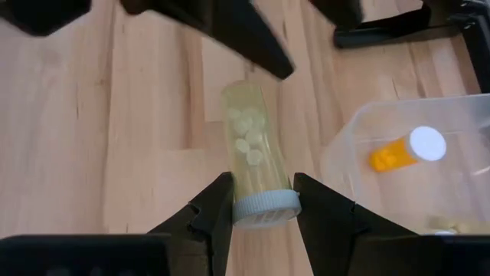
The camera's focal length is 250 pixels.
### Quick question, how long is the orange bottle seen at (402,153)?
0.063 meters.

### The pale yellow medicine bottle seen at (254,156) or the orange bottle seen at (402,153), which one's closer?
The pale yellow medicine bottle.

